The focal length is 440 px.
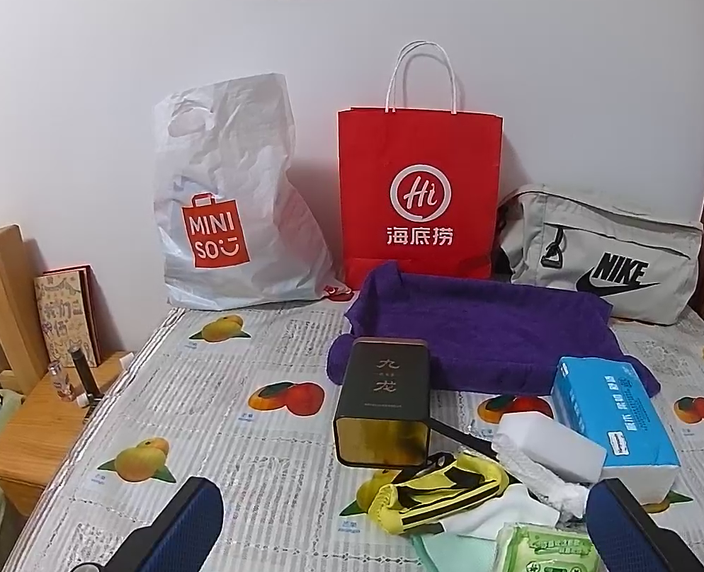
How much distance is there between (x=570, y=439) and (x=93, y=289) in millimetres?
922

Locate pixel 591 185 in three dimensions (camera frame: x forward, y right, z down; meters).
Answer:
(0.688, 0.422, -0.198)

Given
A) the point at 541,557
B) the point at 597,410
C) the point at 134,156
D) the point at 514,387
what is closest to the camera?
the point at 541,557

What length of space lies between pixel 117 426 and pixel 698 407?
687 mm

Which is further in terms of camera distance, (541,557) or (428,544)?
(428,544)

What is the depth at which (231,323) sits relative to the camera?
598 millimetres

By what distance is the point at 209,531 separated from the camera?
3.66 inches

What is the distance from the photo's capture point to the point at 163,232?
59.5 centimetres

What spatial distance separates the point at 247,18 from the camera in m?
0.611

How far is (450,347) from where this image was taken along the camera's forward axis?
52.2 cm

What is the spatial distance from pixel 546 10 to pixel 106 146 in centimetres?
80.3

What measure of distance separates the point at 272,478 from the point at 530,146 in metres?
0.639

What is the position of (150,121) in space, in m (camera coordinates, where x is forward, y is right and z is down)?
(0.688, -0.365, -0.306)

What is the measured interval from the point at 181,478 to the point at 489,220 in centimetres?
52.0

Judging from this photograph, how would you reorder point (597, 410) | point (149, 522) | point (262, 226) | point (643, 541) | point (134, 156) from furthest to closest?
point (134, 156) → point (262, 226) → point (597, 410) → point (149, 522) → point (643, 541)

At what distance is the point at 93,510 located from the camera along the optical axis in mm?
310

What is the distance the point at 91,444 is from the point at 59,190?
0.609m

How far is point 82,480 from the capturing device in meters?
0.340

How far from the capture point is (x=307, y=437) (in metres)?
0.400

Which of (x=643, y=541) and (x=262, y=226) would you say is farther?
(x=262, y=226)

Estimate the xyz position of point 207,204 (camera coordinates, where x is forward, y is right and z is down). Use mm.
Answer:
(533, -185, -109)

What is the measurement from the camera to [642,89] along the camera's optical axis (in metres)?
0.600
